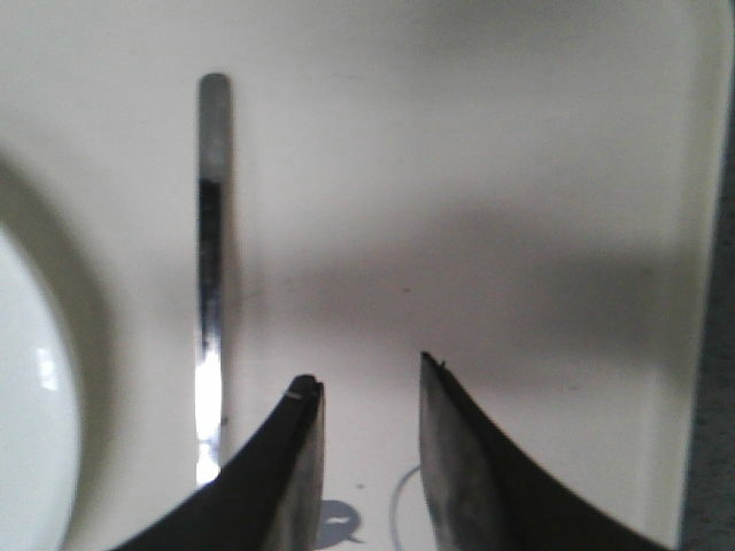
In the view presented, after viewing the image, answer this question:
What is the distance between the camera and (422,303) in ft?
0.580

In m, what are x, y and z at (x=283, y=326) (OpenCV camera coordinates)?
(-0.025, 0.020, 0.177)

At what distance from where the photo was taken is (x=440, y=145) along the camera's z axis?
171 mm

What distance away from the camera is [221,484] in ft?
0.249

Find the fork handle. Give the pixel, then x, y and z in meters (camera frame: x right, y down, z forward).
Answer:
(210, 251), at (-0.047, -0.003, 0.172)

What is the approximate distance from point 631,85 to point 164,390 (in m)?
0.170

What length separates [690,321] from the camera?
178mm

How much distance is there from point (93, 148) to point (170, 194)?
1.03 inches

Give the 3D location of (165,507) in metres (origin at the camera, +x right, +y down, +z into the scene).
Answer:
(-0.064, 0.079, 0.183)

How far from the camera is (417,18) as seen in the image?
167mm

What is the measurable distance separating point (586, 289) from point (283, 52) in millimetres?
117

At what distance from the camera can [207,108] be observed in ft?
0.553

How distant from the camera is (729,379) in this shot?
0.181 metres

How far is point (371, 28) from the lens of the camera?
0.549ft
